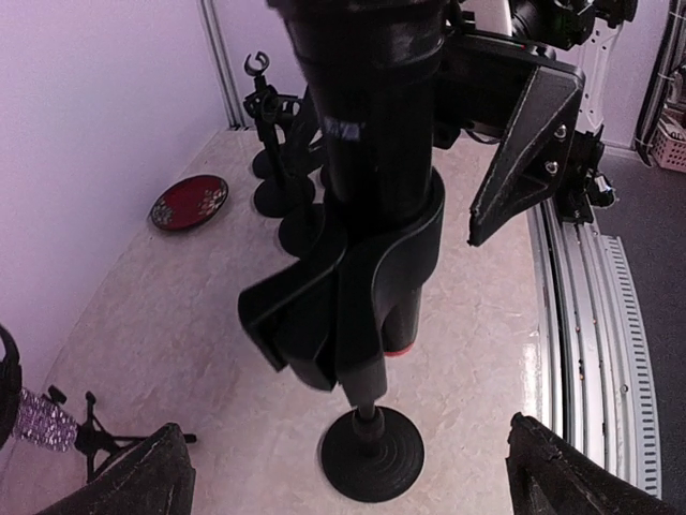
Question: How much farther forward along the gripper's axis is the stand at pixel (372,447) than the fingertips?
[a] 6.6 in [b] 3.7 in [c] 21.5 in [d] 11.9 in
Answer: a

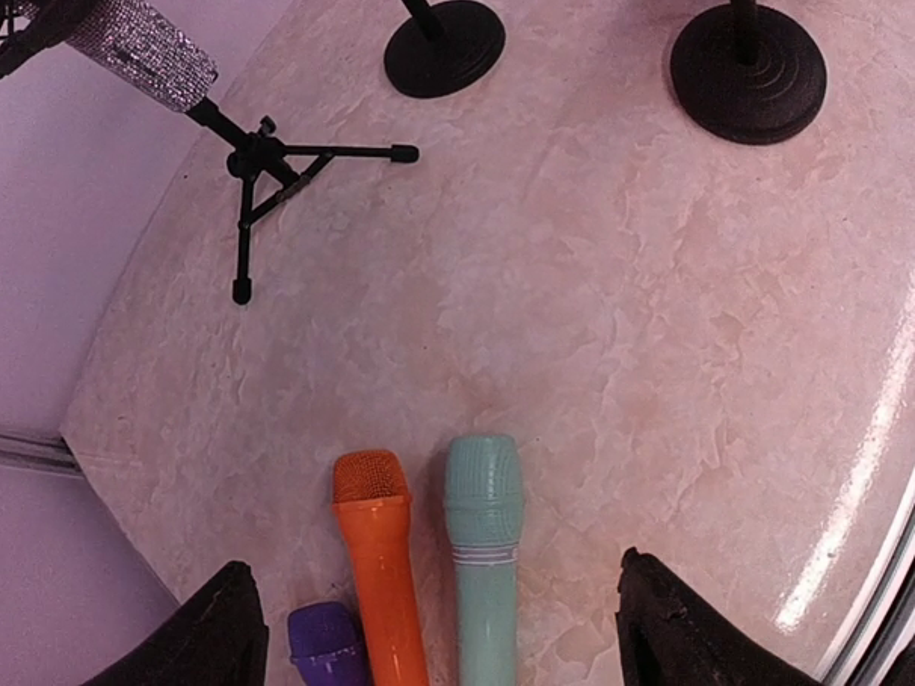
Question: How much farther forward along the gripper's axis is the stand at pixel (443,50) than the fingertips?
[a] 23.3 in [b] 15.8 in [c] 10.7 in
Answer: b

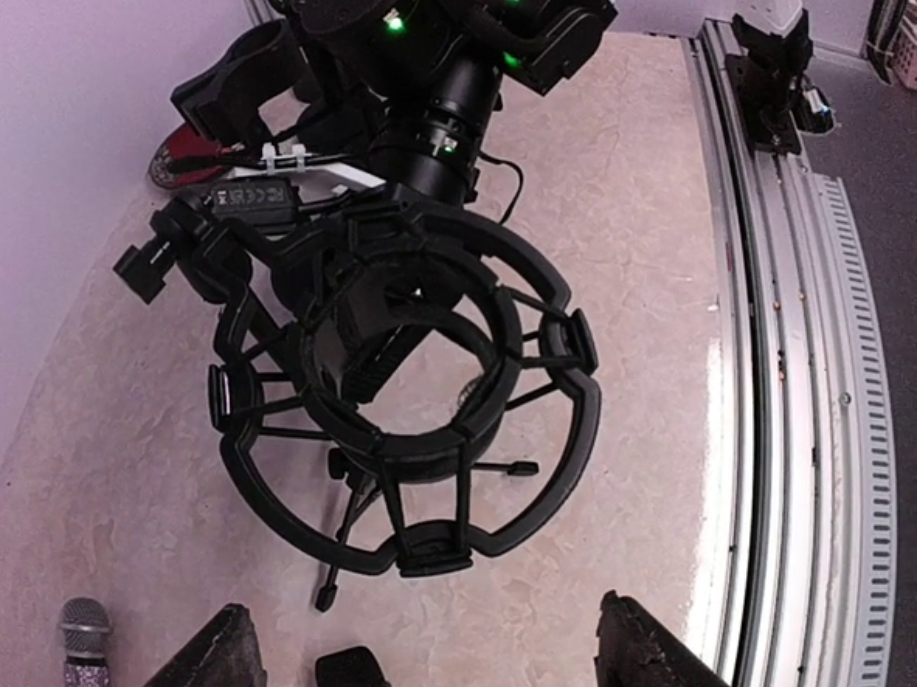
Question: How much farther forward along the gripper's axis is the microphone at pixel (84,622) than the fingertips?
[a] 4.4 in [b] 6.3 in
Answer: b

